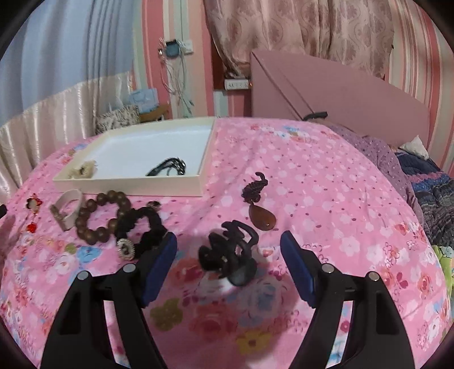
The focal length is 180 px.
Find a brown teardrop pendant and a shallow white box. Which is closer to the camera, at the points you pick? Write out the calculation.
Brown teardrop pendant: pixel (262, 218), depth: about 18.7 cm
Shallow white box: pixel (125, 154), depth: about 34.2 cm
Depths: 18.7 < 34.2
Closer to the camera: brown teardrop pendant
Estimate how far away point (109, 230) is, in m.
0.17
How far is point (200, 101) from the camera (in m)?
1.03
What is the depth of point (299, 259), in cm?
8.2
